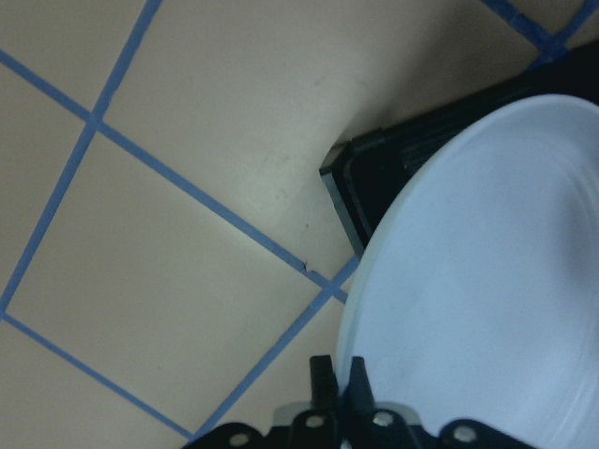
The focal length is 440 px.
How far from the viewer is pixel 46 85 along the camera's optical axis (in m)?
0.341

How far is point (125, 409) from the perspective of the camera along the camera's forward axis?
0.451 m

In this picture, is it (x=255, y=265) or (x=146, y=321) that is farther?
(x=146, y=321)

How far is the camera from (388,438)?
0.345 ft

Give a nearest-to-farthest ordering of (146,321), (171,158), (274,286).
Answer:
(171,158) → (274,286) → (146,321)

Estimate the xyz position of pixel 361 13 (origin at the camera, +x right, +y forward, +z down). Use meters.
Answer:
(0.041, 0.289, -0.139)

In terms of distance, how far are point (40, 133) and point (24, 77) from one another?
0.142 ft

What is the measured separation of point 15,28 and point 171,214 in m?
0.179

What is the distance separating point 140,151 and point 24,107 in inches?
3.93

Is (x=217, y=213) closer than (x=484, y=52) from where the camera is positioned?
No

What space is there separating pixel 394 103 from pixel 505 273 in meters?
0.152

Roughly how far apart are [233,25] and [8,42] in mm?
178

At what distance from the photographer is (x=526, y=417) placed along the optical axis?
0.720ft

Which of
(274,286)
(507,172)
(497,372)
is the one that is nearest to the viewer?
(507,172)

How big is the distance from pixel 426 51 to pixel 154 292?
297 millimetres

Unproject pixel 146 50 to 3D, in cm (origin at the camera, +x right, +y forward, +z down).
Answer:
(-11.2, 32.0, -12.7)

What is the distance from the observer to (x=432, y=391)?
0.195 m

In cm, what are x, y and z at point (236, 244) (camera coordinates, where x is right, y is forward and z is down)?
(-5.3, 36.4, 1.7)

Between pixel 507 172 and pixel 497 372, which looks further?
pixel 497 372

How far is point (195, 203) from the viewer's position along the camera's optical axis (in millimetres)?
357

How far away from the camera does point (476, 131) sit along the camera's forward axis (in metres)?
0.167

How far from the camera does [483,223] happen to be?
0.616ft

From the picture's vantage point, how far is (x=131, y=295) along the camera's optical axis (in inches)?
15.68
